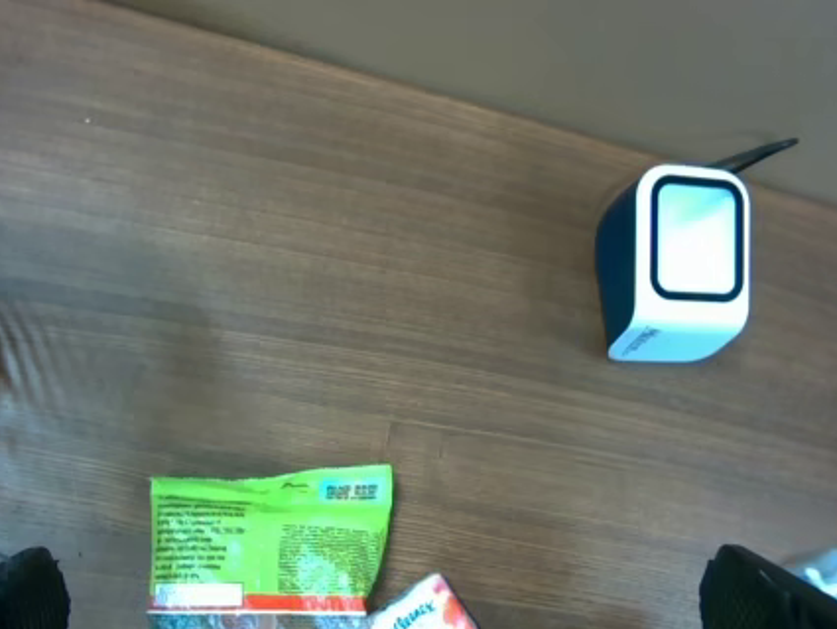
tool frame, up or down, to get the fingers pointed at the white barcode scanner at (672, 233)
Shift down.
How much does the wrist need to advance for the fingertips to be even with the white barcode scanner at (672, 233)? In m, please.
0.351 metres forward.
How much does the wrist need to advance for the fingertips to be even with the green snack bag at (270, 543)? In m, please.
0.208 metres forward.
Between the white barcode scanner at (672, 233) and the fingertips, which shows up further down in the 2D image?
In the 2D image, the fingertips appear further down.
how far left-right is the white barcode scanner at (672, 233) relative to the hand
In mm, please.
Around 194 millimetres right.
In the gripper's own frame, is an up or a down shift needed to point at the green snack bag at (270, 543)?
Shift down.
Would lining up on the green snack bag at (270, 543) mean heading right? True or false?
false
